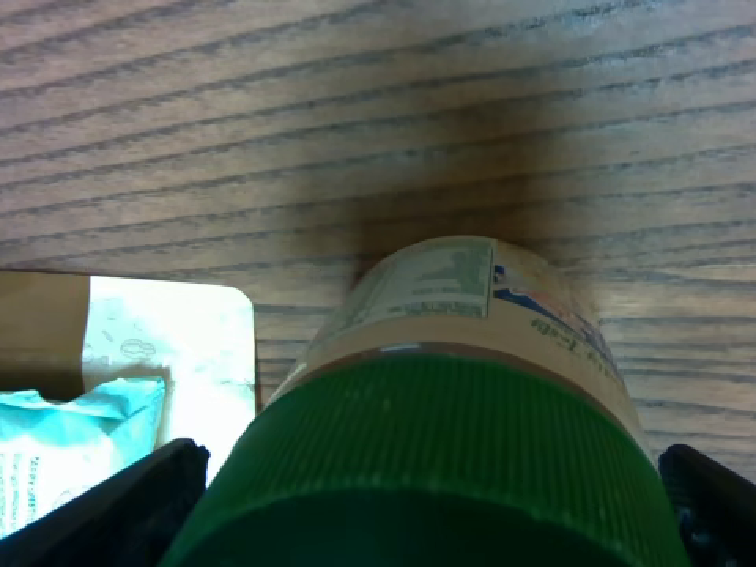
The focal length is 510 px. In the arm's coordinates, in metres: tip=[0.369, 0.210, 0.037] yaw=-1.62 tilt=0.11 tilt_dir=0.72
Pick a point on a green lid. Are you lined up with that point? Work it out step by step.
Green lid: at (432, 459)
Spot straight below the gripper: (455, 357)
Error right in the picture ≈ 0.002 m
Error up in the picture ≈ 0.028 m (as if seen from straight overhead; perspective puts the point's pixel below the landing spot)
Picture right, in the arm's axes = (cos(yaw), sin(yaw)) = (cos(-1.62), sin(-1.62)) = (-0.049, -0.999)
Picture up, in the arm's axes = (-sin(yaw), cos(yaw)) = (0.999, -0.049)
Move = error right × picture right + error up × picture up = 0.002 × (-0.049, -0.999) + 0.028 × (0.999, -0.049) = (0.028, -0.003) m
Target = tip + move = (0.369, 0.210) + (0.028, -0.003) = (0.397, 0.207) m
Length of the move = √(0.028² + (-0.003)²) = 0.028 m
Lined up (within 0.02 m)? 0.028 ≥ 0.02, so no
